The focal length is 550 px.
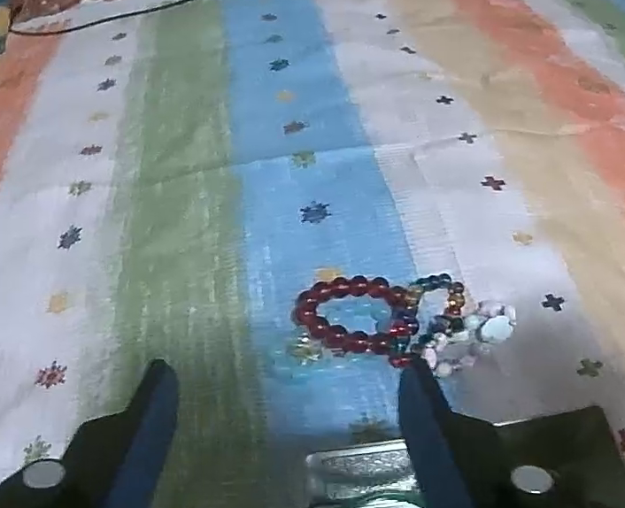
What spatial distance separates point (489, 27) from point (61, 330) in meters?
0.582

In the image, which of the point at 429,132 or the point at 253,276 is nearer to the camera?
the point at 253,276

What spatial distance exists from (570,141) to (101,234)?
410 millimetres

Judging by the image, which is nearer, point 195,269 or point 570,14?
point 195,269

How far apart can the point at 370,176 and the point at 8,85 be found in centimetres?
45.2

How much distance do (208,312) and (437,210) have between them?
0.182 meters

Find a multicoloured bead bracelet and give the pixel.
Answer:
[442,303]

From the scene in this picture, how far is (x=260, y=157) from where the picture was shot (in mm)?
448

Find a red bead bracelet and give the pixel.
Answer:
[349,318]

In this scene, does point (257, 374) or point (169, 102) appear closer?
point (257, 374)

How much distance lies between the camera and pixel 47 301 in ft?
1.132

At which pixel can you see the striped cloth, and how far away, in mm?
[454, 152], 440 mm

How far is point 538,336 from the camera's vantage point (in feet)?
1.055

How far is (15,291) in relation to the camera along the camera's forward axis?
35.1 centimetres

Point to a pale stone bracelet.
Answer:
(481, 329)

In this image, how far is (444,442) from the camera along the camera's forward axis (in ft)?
0.296

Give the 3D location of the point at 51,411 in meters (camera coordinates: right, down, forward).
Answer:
(-0.153, 0.095, 0.286)

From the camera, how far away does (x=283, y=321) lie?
33.8 centimetres

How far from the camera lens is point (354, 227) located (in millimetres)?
390

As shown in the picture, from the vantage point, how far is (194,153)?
0.453 meters

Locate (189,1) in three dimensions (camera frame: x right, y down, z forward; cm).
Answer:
(-16.8, -35.0, 68.2)
